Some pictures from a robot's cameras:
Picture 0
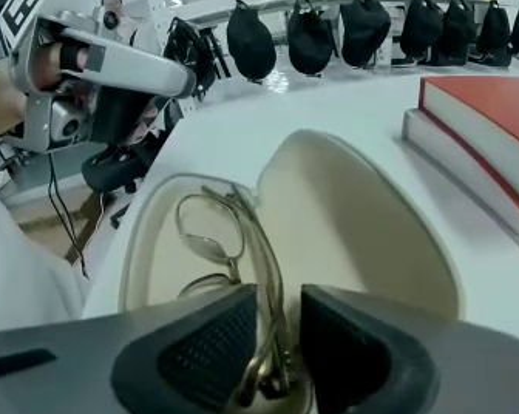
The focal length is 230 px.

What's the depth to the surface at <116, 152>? Approx. 121.2 centimetres.
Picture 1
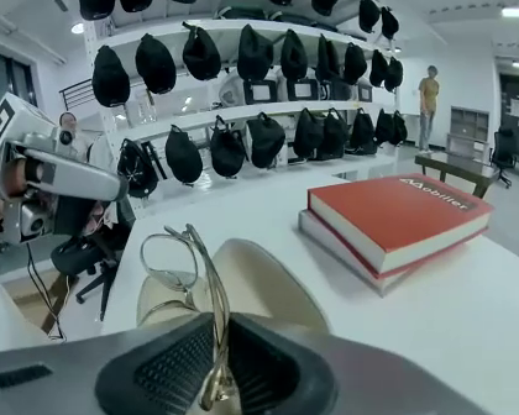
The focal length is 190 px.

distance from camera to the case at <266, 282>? Approx. 16.9 centimetres.
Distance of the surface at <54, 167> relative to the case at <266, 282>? Approx. 22.1 centimetres.
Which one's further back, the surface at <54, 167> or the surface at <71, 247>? The surface at <71, 247>.
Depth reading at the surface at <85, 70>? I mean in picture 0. Approx. 13.0 centimetres.
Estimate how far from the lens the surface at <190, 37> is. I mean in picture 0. Approx. 60.1 centimetres.
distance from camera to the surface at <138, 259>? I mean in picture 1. Approx. 27.6 centimetres.
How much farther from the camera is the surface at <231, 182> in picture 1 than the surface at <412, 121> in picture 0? 80.4 centimetres.
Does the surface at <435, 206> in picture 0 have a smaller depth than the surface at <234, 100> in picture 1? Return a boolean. True
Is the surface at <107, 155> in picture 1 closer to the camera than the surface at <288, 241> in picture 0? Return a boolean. False
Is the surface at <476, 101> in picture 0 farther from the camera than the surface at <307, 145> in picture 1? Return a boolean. False
